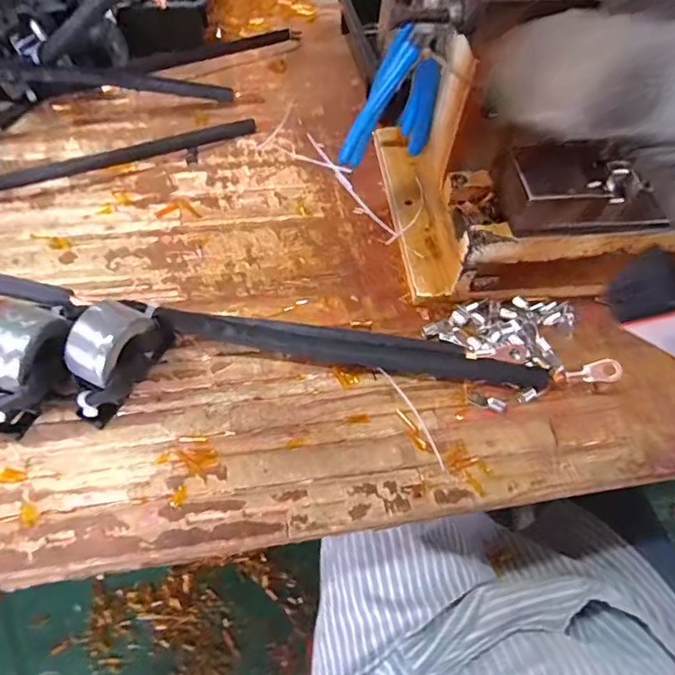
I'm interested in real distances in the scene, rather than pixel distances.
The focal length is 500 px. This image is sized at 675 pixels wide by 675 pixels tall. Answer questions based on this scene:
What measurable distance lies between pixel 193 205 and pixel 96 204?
102 mm

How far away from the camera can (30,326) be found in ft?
1.15

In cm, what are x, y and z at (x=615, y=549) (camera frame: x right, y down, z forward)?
(30.4, 23.3, 55.6)

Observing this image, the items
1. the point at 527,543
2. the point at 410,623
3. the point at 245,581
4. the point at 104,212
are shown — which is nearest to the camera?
the point at 410,623

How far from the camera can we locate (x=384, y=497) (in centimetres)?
38.0

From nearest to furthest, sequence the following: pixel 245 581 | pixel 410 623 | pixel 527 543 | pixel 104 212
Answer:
1. pixel 410 623
2. pixel 104 212
3. pixel 527 543
4. pixel 245 581

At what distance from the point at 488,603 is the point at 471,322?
252mm

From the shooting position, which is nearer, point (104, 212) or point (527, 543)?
point (104, 212)

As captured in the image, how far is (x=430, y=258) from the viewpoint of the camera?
0.49m

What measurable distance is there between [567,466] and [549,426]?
3.4 centimetres

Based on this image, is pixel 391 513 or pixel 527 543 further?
pixel 527 543

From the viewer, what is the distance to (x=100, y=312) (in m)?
0.37

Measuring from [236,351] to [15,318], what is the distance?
0.565 feet

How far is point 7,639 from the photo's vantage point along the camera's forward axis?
909mm

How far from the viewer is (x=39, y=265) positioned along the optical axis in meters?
0.48

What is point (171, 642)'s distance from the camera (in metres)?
0.91

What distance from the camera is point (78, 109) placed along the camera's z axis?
608 mm

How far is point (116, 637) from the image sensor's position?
904 millimetres

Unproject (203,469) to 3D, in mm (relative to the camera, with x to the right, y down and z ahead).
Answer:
(-104, 102, 381)

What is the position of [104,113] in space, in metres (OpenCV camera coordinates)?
(-0.283, -0.272, 0.608)

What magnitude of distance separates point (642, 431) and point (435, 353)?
0.581ft

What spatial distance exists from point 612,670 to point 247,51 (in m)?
0.78
